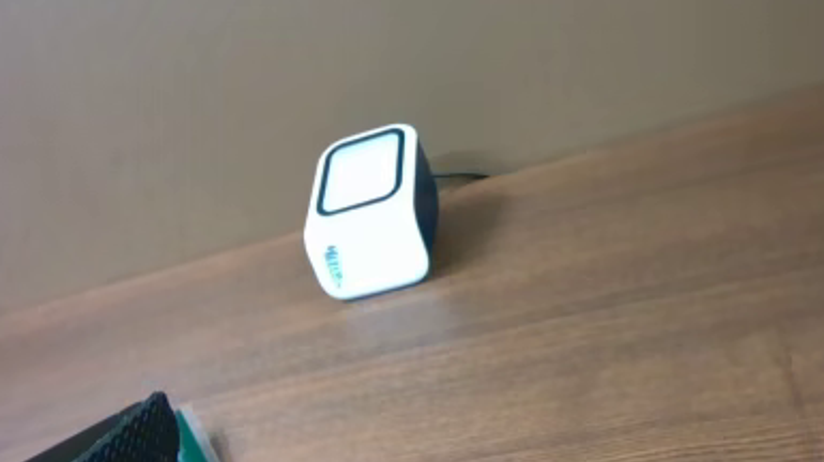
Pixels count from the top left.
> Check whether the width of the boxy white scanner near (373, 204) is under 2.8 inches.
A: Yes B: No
B
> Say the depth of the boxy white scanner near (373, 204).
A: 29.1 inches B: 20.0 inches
B
